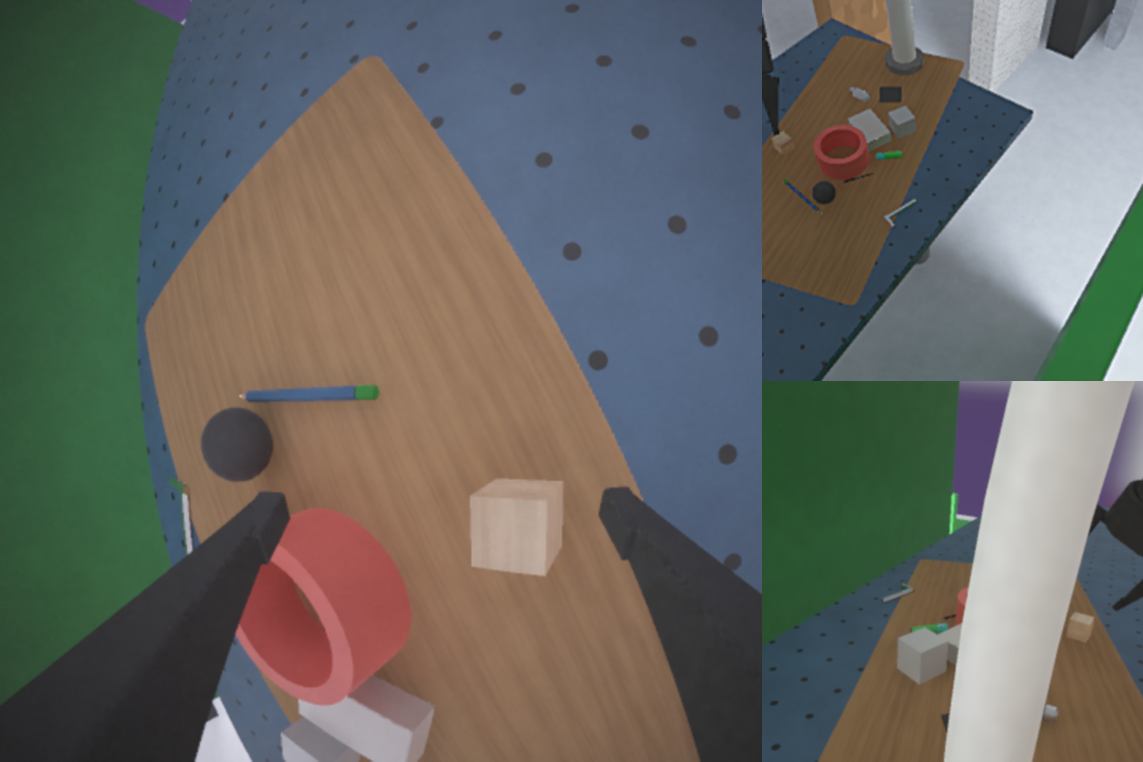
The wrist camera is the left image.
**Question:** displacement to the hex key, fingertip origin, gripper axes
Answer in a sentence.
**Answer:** That's 207 mm to the left, 127 mm down and 147 mm forward.

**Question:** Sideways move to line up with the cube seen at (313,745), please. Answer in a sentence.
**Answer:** That's 84 mm to the left.

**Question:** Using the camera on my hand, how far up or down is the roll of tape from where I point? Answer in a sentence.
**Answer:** You need 73 mm down.

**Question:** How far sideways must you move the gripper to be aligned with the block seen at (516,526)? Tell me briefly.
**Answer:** Something like 25 mm to the right.

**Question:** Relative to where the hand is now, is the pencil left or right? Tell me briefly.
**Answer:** Left, that's it.

